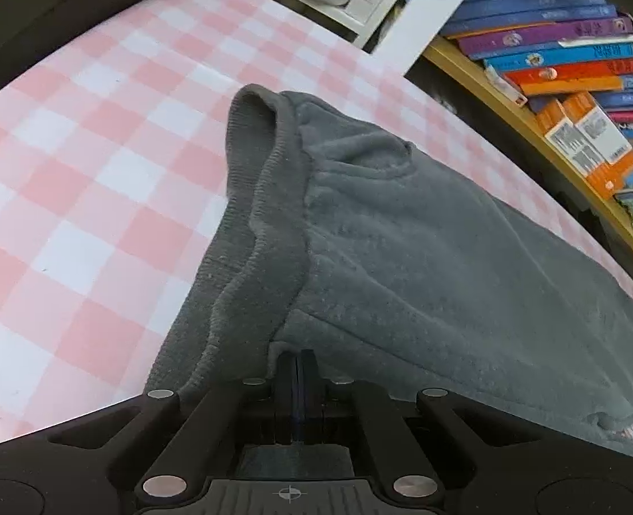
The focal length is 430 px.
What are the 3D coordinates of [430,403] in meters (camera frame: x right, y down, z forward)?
(0.026, 0.032, 0.089)

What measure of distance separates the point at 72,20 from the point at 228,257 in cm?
18.3

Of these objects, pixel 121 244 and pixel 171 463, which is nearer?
pixel 171 463

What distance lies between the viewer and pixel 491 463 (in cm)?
6.4

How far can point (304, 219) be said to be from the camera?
7.33 inches

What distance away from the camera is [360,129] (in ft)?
0.814

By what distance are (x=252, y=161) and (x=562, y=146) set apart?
0.416 meters

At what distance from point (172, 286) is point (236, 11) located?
26.7 centimetres

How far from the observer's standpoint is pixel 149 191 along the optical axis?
18.1 centimetres

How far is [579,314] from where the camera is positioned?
0.300m

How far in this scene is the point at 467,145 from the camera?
15.38 inches

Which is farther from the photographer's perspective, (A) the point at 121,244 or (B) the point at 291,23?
(B) the point at 291,23

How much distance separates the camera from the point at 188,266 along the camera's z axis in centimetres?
17.2

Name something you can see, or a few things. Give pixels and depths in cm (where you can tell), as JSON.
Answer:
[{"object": "ribbed waistband", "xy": [254, 160]}, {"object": "pink checked table cover", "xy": [51, 206], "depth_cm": 15.1}]

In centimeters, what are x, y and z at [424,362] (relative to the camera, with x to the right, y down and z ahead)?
(4.7, 4.5, 17.6)

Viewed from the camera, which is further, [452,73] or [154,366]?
[452,73]

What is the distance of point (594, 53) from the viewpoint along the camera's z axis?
0.393m

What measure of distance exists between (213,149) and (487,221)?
0.182 metres
